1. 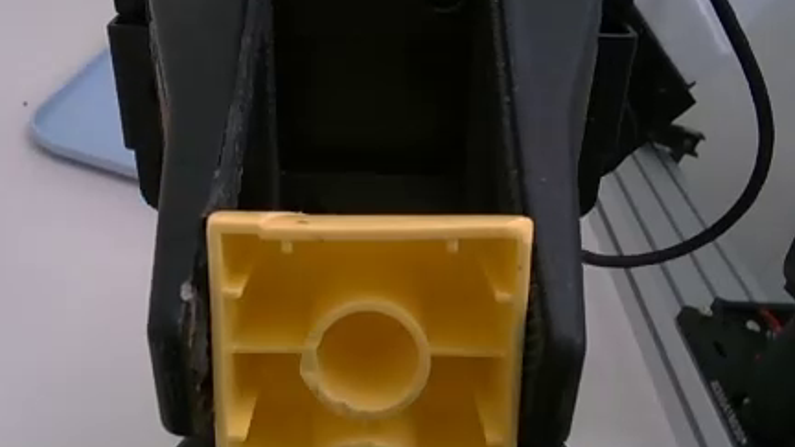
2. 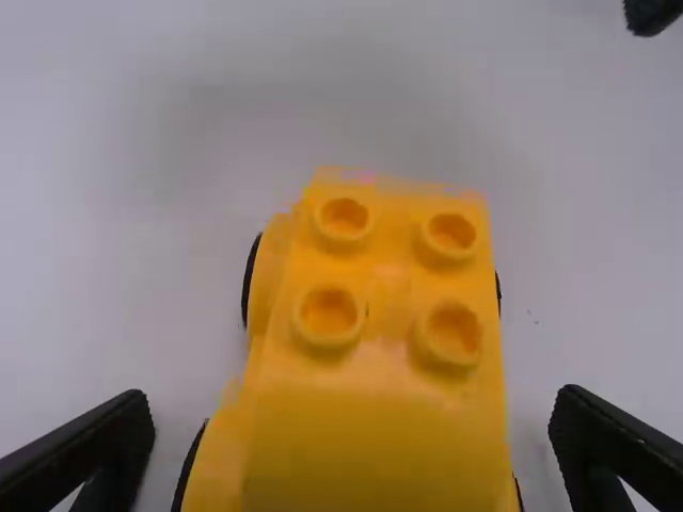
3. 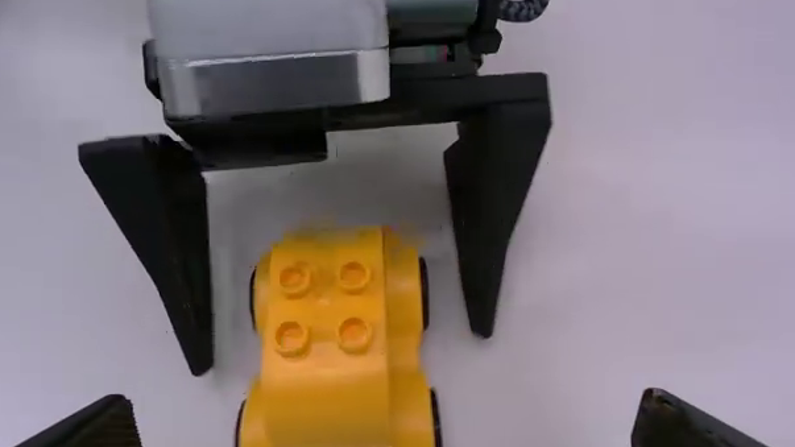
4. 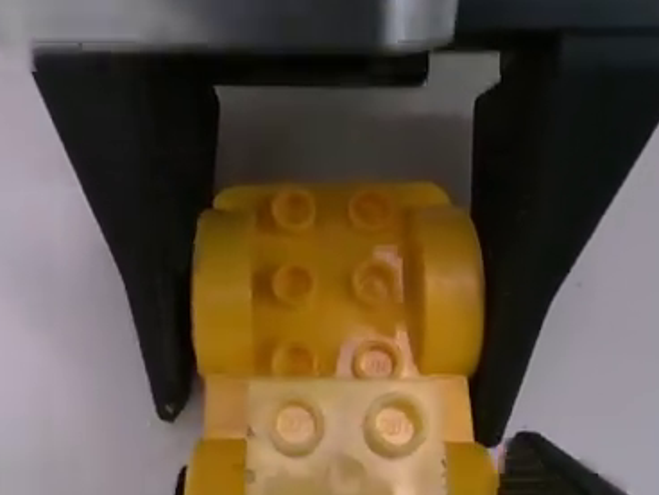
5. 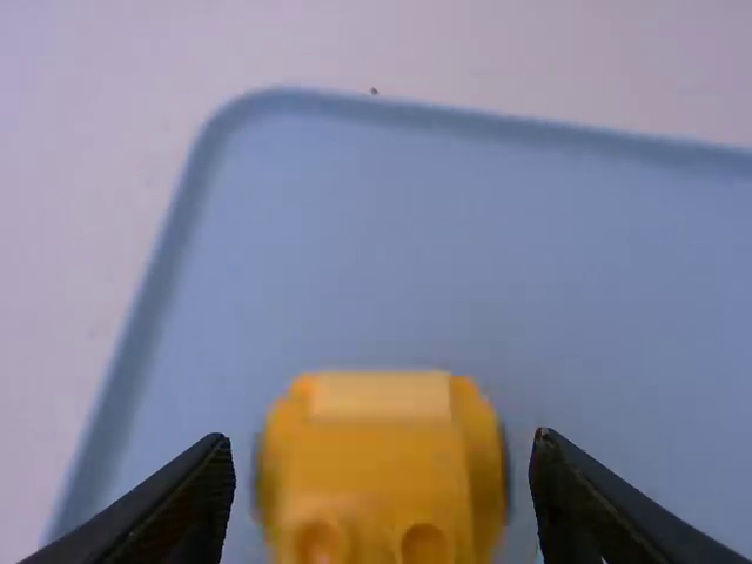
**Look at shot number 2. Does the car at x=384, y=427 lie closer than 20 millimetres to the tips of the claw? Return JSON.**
{"estimate": false}

